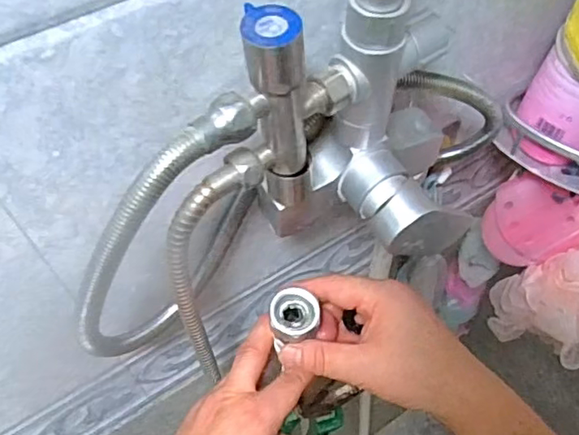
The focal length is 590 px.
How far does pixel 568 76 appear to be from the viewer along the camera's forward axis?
0.449 metres

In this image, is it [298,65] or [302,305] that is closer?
[298,65]

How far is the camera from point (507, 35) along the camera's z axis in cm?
46.1

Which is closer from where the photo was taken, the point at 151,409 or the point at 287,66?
the point at 287,66

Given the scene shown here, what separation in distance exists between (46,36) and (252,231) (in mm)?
224

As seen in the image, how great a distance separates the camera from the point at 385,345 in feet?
1.161

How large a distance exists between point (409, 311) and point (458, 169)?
0.281 m

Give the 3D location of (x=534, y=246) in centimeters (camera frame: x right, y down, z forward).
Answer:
(24.0, 2.9, 55.4)

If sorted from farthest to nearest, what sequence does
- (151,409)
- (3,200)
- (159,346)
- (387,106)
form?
(151,409)
(159,346)
(387,106)
(3,200)

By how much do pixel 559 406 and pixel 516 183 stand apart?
598 millimetres

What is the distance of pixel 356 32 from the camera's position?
0.993 feet

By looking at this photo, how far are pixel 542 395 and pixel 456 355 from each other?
2.518 ft

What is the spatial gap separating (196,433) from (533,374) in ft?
2.612

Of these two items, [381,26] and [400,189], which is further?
[400,189]

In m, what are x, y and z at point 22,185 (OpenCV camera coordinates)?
(-0.131, -0.015, 0.303)

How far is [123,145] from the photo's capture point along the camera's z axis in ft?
1.063

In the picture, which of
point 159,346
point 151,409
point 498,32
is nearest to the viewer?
point 498,32

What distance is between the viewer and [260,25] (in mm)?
263

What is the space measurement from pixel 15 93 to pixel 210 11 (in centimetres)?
9.7

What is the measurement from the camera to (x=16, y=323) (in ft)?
1.219

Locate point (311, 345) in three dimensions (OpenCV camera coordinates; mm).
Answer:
(15, 83, 372)

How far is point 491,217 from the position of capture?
22.61 inches

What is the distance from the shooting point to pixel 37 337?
0.391 m
